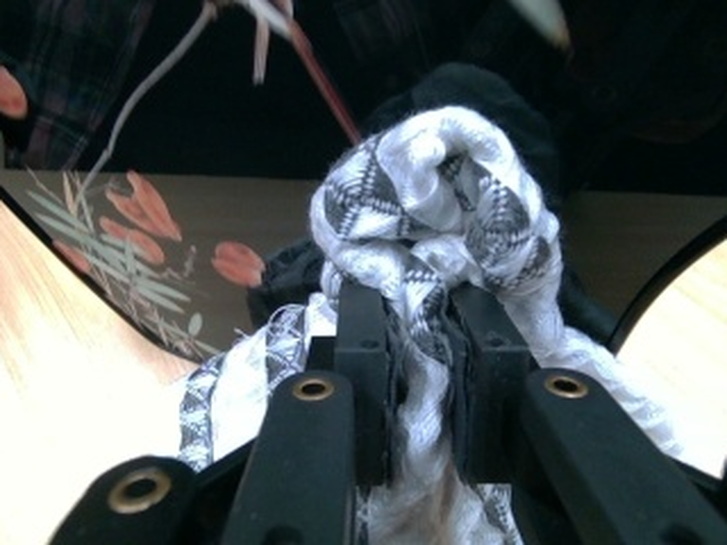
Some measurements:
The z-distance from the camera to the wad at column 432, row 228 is 9.0 cm.
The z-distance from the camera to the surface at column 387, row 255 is 9.2 cm.
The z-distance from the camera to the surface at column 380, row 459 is 7.5 cm.
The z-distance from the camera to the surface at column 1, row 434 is 18.8 cm.
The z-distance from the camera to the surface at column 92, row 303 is 21.5 cm.
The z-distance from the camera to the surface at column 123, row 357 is 20.3 cm.
